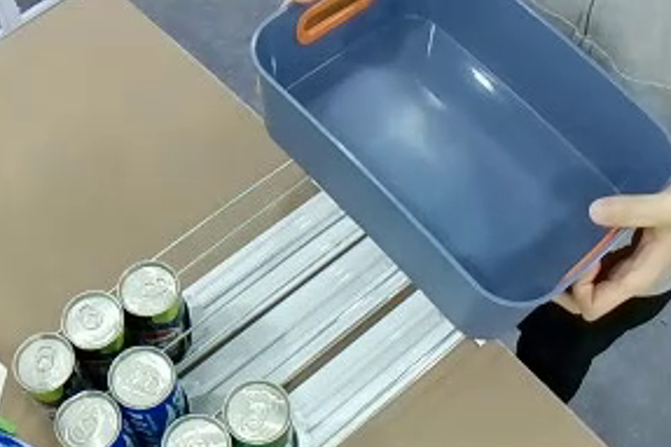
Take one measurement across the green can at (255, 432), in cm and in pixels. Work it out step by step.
Actual size ≈ 4.5 cm
Edges: (232, 436), (292, 426)
Size in pixels = √((292 - 232)² + (436 - 426)²) = 61 px
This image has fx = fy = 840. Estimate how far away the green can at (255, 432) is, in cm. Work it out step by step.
Distance from the camera = focal length · actual size / size in pixels = 840 · 4.5 / 61 = 62.0 cm
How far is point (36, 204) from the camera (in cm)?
87.3
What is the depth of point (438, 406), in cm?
76.4
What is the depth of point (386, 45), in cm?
68.7
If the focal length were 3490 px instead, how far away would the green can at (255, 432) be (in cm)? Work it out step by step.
Distance from the camera = focal length · actual size / size in pixels = 3490 · 4.5 / 61 = 257.5 cm
